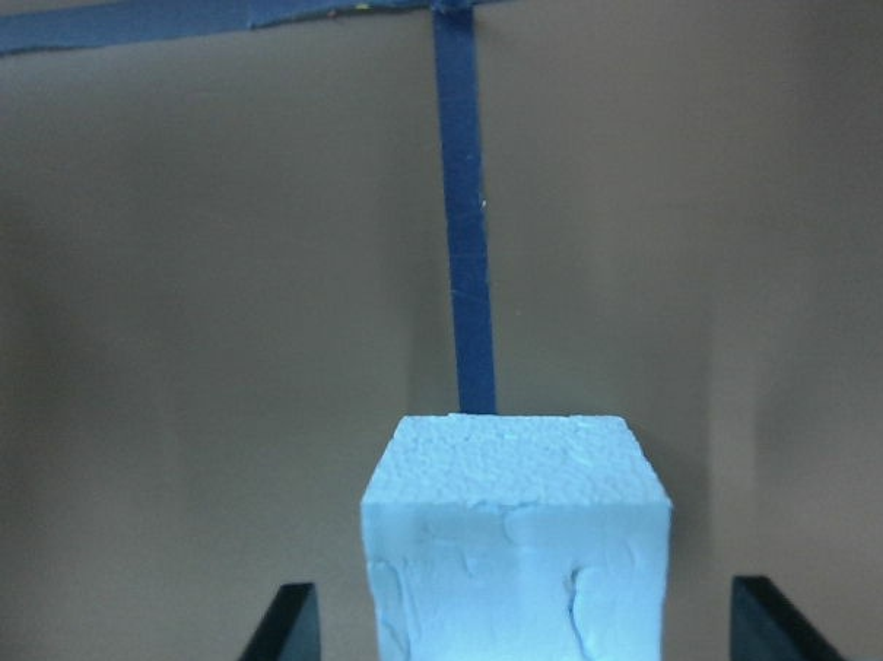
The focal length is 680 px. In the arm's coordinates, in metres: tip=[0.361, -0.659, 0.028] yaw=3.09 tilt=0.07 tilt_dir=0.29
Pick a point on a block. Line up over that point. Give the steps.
Block: pixel (517, 528)
Going straight down, the gripper lands at: (519, 594)
Offset right in the picture: about 0.001 m
Offset up in the picture: about 0.029 m
Picture right, in the arm's axes = (cos(yaw), sin(yaw)) = (cos(3.09), sin(3.09)) = (-0.999, 0.052)
Picture up, in the arm's axes = (-sin(yaw), cos(yaw)) = (-0.052, -0.999)
Move = offset right * picture right + offset up * picture up = 0.001 * (-0.999, 0.052) + 0.029 * (-0.052, -0.999) = (-0.003, -0.029) m
New position = tip + move = (0.361, -0.659) + (-0.003, -0.029) = (0.358, -0.688) m
Length of the move = sqrt((-0.003)^2 + (-0.029)^2) = 0.029 m
Lined up to begin with (within 0.02 m)? 0.029 >= 0.02, so no
